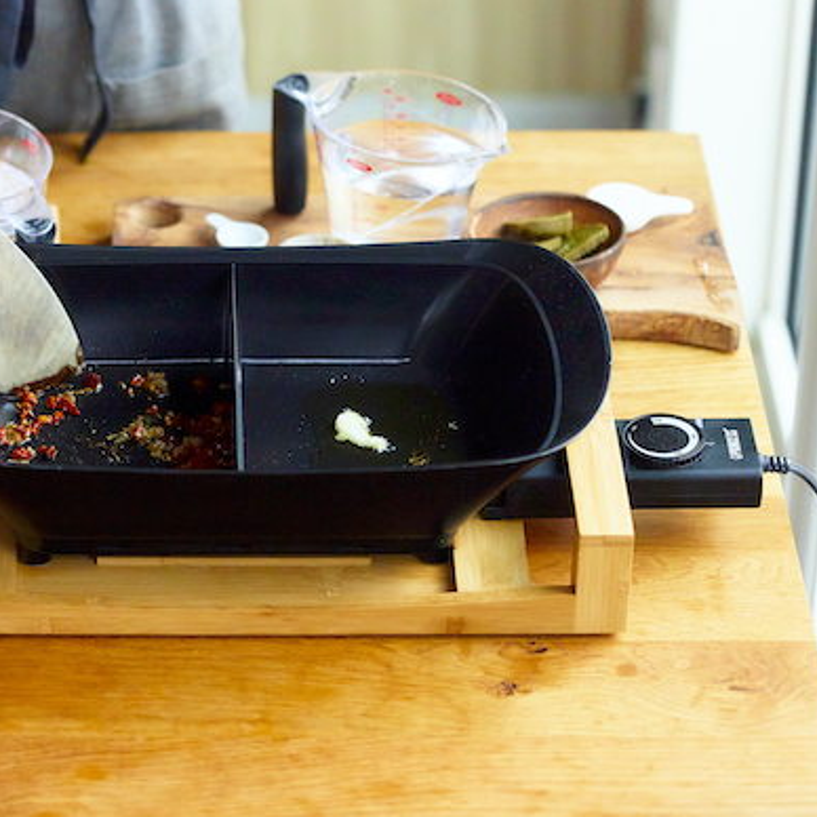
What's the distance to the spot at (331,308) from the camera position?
115.6 centimeters
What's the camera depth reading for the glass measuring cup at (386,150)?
135.0 centimeters
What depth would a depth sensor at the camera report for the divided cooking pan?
113.0 centimeters
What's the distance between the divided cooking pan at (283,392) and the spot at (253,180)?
33.6 centimeters
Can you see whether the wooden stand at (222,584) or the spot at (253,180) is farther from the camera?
The spot at (253,180)
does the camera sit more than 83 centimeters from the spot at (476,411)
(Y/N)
Y
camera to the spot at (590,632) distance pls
105.1 centimeters
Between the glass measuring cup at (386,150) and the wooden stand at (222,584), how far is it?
42.1 centimeters
